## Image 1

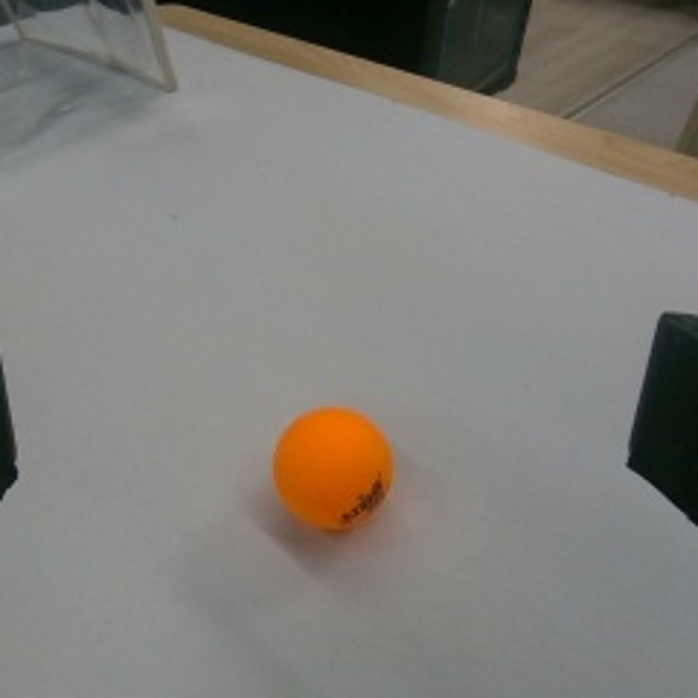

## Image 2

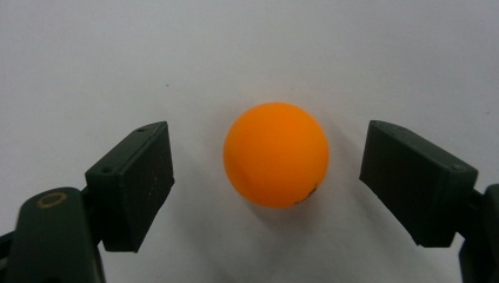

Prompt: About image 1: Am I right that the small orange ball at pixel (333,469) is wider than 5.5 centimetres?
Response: no

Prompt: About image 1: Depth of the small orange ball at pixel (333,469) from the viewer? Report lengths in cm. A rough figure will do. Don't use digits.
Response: twenty centimetres

